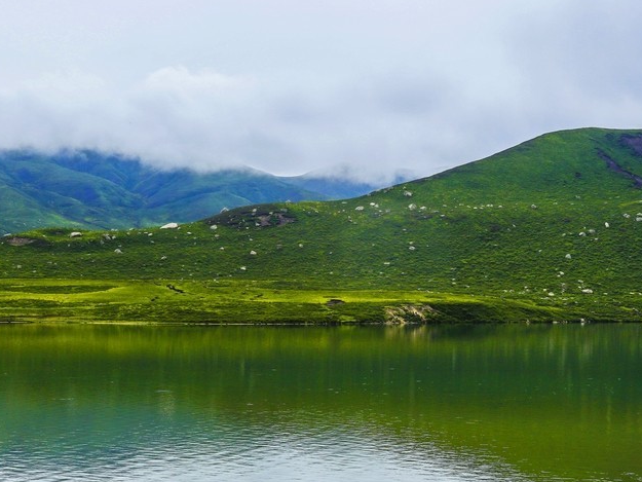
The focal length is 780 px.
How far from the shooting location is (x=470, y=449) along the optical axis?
52801 millimetres

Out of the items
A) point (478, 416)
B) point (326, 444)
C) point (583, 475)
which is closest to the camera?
point (583, 475)

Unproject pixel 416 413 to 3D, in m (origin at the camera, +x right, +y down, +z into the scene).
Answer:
(8.23, 14.95, 66.24)

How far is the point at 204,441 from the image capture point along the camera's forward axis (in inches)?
2145

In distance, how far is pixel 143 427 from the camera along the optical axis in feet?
193

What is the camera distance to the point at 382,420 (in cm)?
6296

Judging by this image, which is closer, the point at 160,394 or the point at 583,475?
the point at 583,475

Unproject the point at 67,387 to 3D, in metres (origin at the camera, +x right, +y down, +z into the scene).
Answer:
(-24.99, 14.55, 76.01)

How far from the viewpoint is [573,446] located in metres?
53.7

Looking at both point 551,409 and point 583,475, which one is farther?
point 551,409

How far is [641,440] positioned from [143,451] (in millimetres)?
35259

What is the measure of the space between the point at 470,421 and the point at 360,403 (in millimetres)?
12130

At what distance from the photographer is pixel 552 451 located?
5205cm

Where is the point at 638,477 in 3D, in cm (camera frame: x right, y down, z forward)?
(1883, 1406, 4534)

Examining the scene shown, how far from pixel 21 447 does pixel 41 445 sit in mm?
1303

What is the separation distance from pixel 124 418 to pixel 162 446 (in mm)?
10421

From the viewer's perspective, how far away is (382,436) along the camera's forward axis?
57.4m

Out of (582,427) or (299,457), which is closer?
(299,457)

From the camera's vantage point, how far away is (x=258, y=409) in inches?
2632

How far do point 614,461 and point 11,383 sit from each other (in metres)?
57.8

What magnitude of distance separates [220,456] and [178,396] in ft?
77.1

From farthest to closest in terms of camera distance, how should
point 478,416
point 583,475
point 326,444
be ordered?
1. point 478,416
2. point 326,444
3. point 583,475

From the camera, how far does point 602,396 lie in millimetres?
75347
